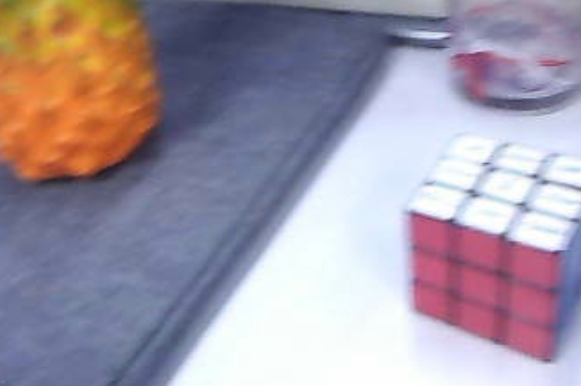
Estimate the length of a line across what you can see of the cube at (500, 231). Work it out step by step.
Physical span ≈ 7.8 cm
Opposite edges: (479, 335), (519, 144)
Apparent span = √((519 - 479)² + (335 - 144)²) = 195 px
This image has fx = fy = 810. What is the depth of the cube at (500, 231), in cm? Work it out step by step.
Distance = focal length × physical span / apparent span = 810 × 7.8 / 195 = 32.4 cm
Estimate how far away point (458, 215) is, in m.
0.305
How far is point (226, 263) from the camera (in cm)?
36.6
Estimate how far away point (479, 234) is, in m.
0.299
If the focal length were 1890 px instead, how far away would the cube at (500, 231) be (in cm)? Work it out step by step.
Distance = focal length × physical span / apparent span = 1890 × 7.8 / 195 = 75.6 cm
